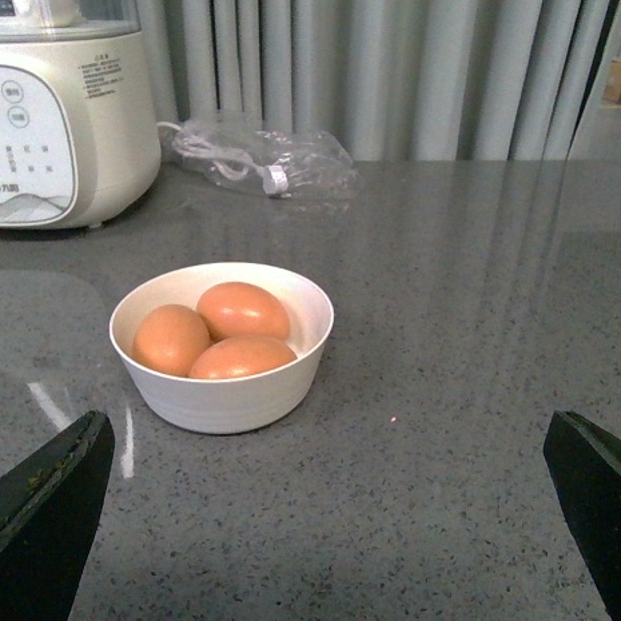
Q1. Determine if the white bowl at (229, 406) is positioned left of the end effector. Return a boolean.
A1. True

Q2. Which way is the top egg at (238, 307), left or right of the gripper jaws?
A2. Left.

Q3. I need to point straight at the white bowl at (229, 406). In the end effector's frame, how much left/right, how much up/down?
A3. Left: 3.0 cm; down: 9.5 cm.

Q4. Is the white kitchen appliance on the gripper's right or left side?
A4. Left.

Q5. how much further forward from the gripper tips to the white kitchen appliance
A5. About 35.7 cm.

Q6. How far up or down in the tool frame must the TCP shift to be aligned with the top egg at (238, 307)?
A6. Down: 8.1 cm.

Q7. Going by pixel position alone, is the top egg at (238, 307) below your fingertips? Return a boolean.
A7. False.

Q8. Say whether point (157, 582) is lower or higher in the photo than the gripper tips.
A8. Lower.

